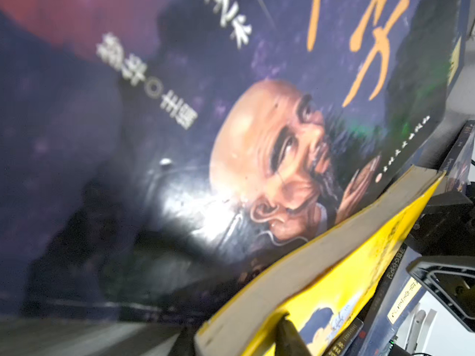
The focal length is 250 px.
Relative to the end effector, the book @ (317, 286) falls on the right.
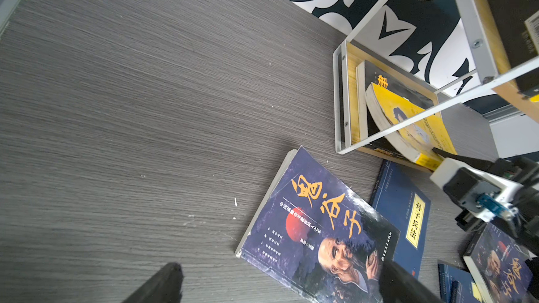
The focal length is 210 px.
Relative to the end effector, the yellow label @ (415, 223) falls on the right.
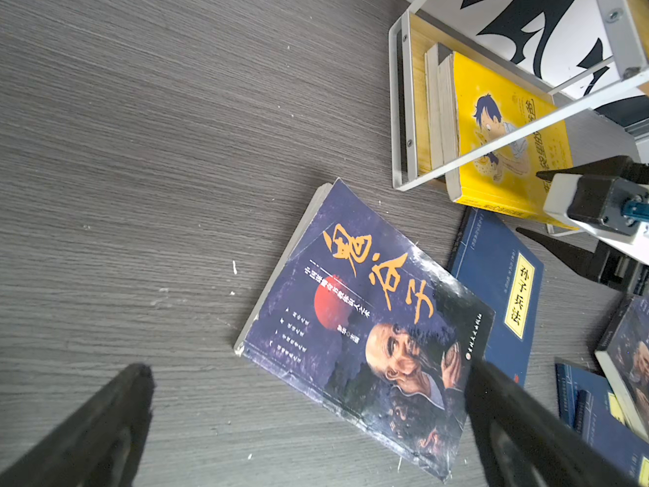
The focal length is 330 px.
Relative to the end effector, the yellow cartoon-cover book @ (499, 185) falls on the right.
